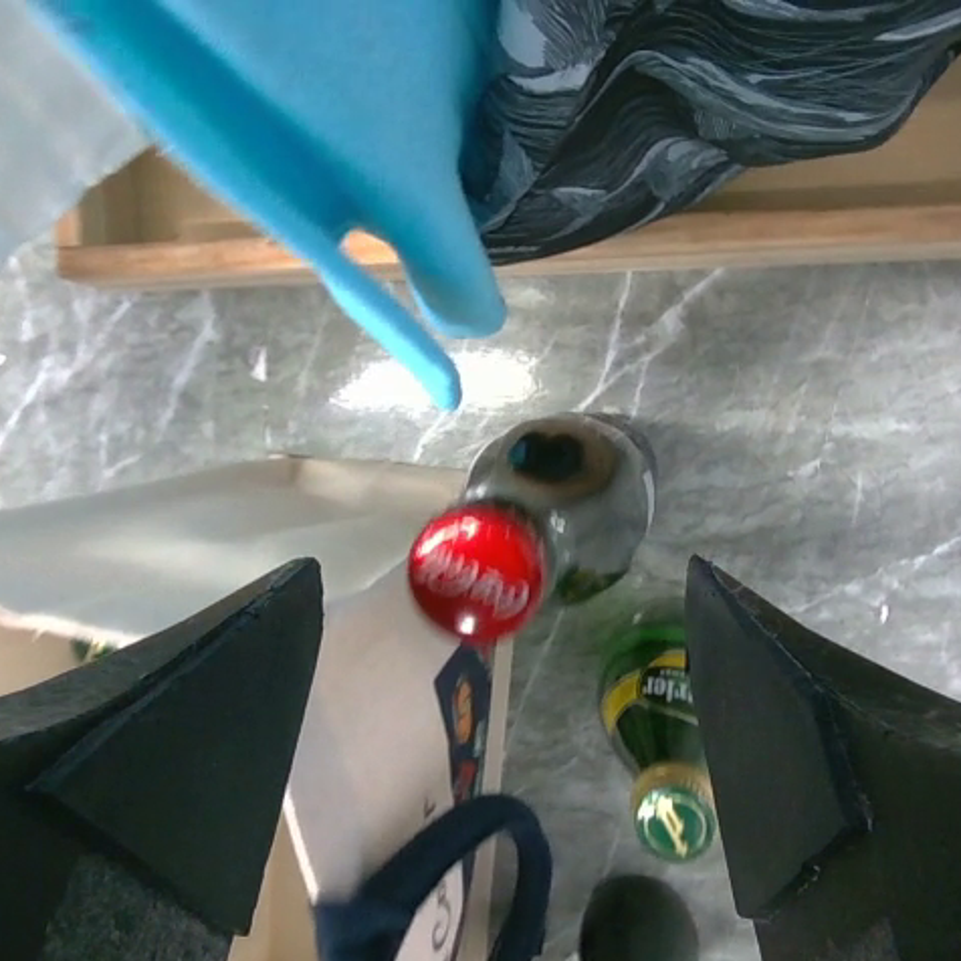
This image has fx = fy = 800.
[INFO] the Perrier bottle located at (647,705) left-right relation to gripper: right
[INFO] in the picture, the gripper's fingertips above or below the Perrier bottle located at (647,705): above
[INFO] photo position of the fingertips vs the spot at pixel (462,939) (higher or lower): higher
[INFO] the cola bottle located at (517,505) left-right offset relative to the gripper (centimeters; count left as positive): -0.3
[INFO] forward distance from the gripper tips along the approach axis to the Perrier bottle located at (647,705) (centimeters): 4.6
